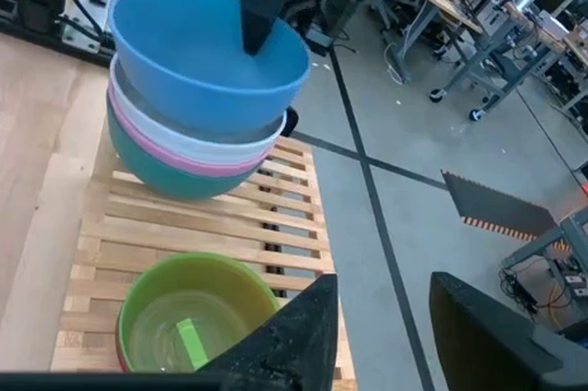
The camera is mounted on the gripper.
Query: Is the white bowl at pixel (194,128) rightward of where the gripper currently is? Write 1 for yes and 0 for no.
Result: 0
Query: Determine the axial distance between the fingertips and the white bowl at pixel (194,128). No need to be exact. Say it as you would aloud.
Result: twenty-one centimetres
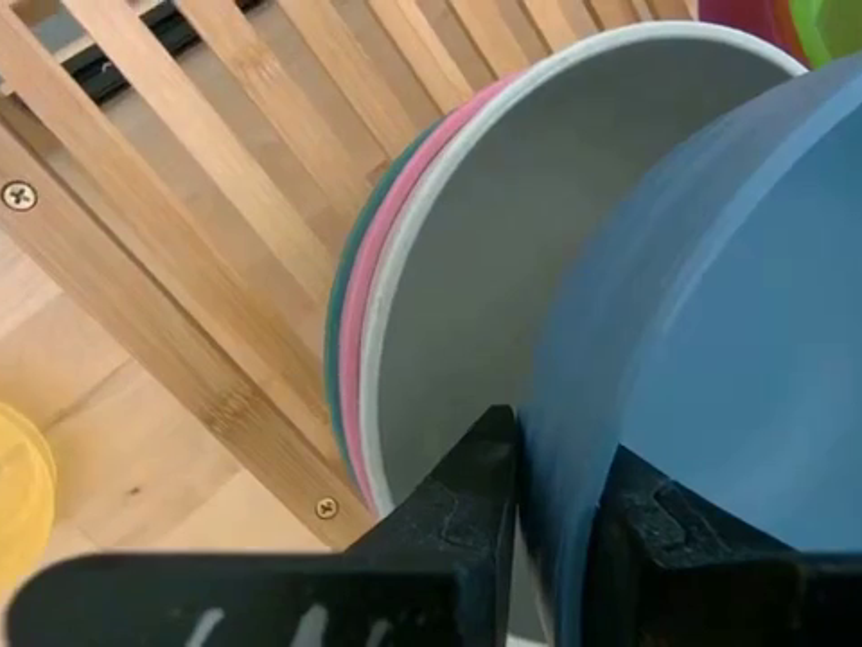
Query: Determine the axial distance between the fingertips and the white bowl at pixel (494,270). No need to be exact. Say it as you would aloud.
Result: seven centimetres
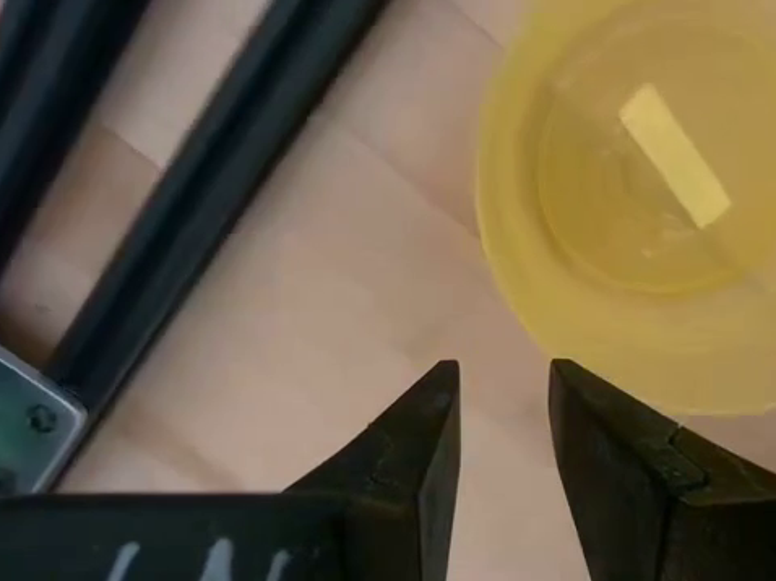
Query: Determine the axial distance between the fingertips and the yellow bowl at pixel (616,239). No need to be exact. Say it as you would aloud.
Result: six centimetres
